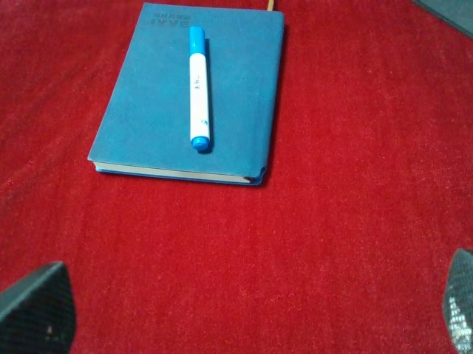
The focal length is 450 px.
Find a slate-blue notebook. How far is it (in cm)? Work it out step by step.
Position in the image: (142, 139)
Edges: (115, 84), (274, 100)
Size in pixels = sqrt((274 - 115)**2 + (100 - 84)**2) = 160 px
True size ~ 15.0 cm
Distance = focal length * true size / size in pixels = 450 * 15.0 / 160 = 42.2 cm
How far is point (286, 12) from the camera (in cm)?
49.5
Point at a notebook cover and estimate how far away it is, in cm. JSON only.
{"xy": [455, 12], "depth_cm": 48.1}
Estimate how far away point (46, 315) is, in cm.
9.5
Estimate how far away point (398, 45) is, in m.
0.464
